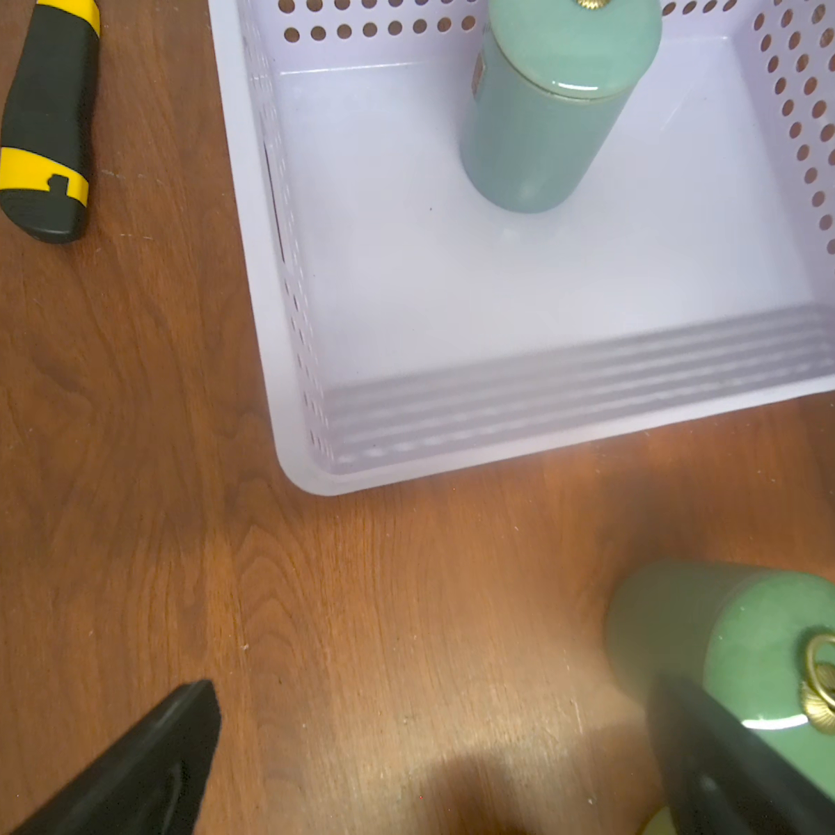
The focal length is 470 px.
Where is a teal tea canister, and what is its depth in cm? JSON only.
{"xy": [566, 53], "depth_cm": 20.0}
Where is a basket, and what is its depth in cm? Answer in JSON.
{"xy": [769, 253], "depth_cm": 29.8}
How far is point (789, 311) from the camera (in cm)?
29.3
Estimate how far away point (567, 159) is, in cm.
24.5
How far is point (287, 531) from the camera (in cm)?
24.2
